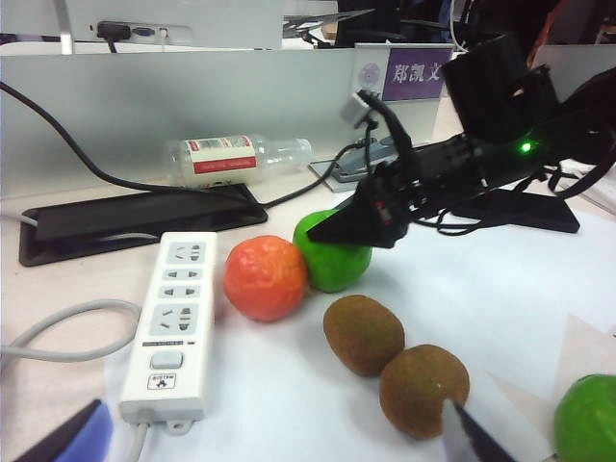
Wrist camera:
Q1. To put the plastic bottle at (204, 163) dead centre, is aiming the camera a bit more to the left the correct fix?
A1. Yes.

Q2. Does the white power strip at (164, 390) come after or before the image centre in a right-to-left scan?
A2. After.

